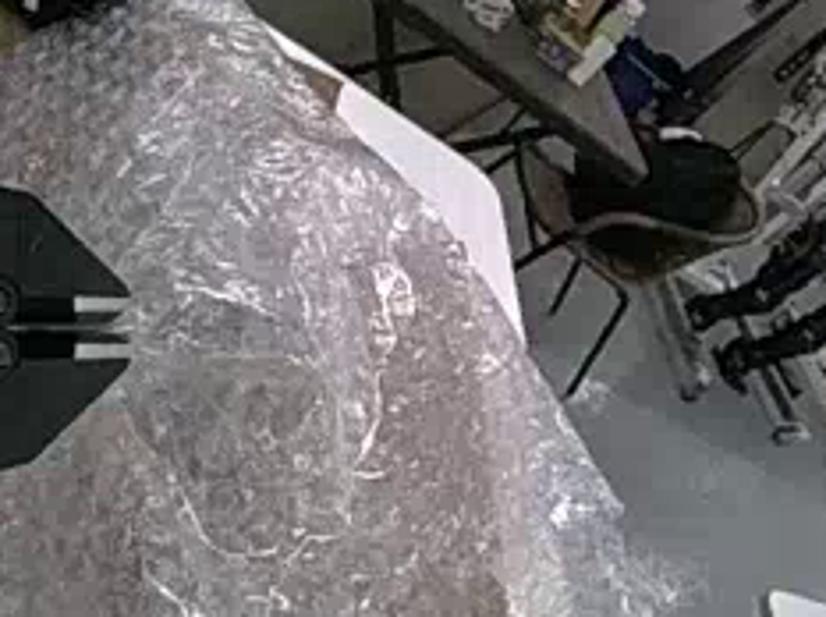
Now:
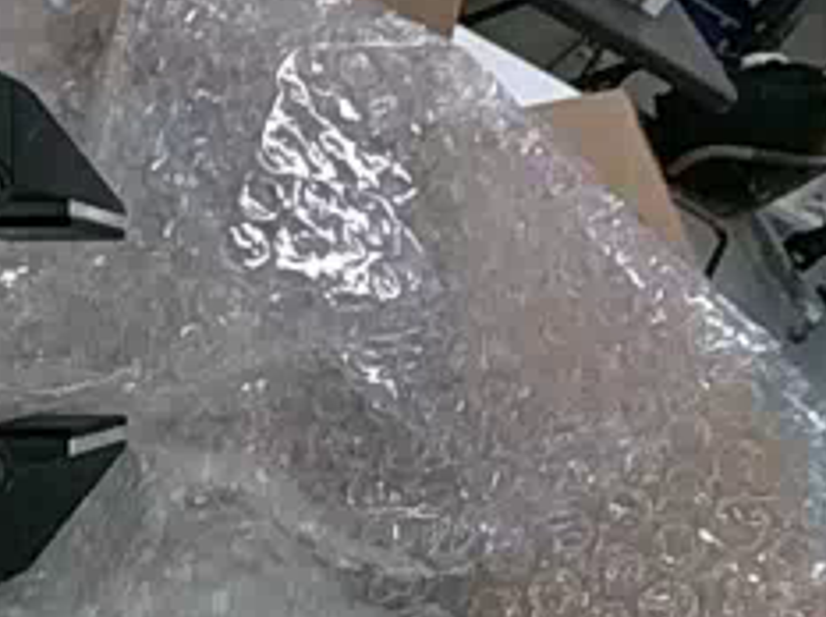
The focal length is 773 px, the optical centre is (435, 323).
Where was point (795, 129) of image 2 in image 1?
[698, 206]
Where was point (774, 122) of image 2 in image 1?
[679, 197]
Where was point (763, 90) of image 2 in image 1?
[674, 165]
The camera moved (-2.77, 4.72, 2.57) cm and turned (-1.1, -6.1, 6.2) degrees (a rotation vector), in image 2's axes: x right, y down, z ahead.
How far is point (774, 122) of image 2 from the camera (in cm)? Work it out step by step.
Same point in image 1: (679, 197)
Lens distortion: small
Without the rotation = (679, 197) rotated by (1.1, 6.1, -6.2) degrees = (757, 145)
Disparity in y = 145 − 122 = 23 px
Pixels from centre = 145 − 323 = -178 px
Depth = (focal length × move down − pixels from centre × move ahead) ÷ disparity = (773 × 4.72 − (-178) × 2.57) ÷ 23 = (3648.56 − (-457.46)) ÷ 23 = 4106.02 ÷ 23 = 178.5 cm
